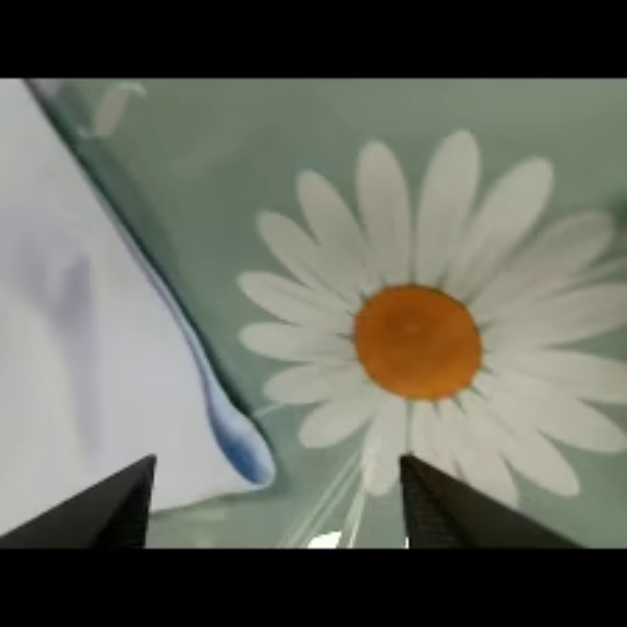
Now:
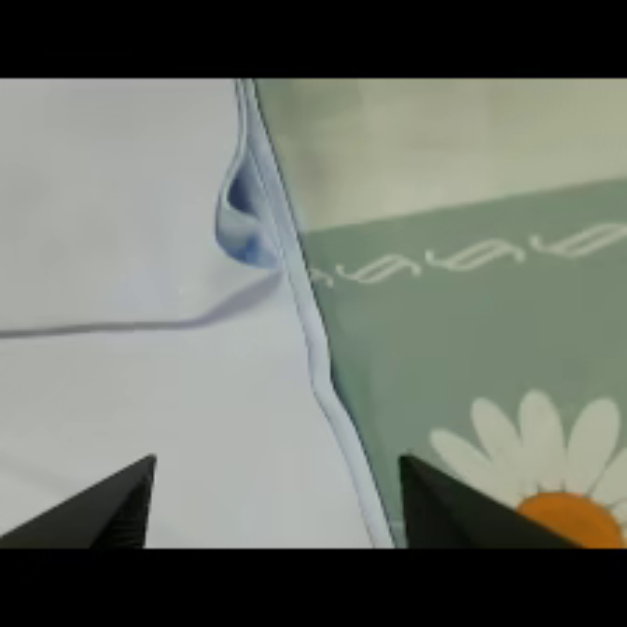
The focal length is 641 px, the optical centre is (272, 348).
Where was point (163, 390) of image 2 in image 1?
[30, 362]
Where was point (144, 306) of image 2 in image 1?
out of view
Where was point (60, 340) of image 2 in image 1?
out of view
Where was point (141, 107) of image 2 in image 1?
out of view
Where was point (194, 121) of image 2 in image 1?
out of view
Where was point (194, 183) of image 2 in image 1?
out of view
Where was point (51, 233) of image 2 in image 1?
out of view
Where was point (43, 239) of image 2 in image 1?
out of view
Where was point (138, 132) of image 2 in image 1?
out of view
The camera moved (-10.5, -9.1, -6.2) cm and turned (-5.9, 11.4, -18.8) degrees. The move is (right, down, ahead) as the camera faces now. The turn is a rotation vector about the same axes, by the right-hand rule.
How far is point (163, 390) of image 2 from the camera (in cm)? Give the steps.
Same point in image 1: (30, 362)
Lens distortion: small
Without the rotation = (30, 362) rotated by (5.9, -11.4, 18.8) degrees = (-110, 185)
Disparity in x = -110 - 163 = -273 px
Pixels from centre = -110 - 272 = -382 px
Depth = (focal length * move right - pixels from centre * move ahead) / disparity = (641 * (-10.5) - (-382) * (-6.2)) / (-273) = (-6730.5 - 2368.4) / (-273) = -9098.9 / (-273) = 33.3 cm
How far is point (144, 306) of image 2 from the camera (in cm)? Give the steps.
Same point in image 1: out of view, so can't triangulate
Depth ≈ 31.7 cm
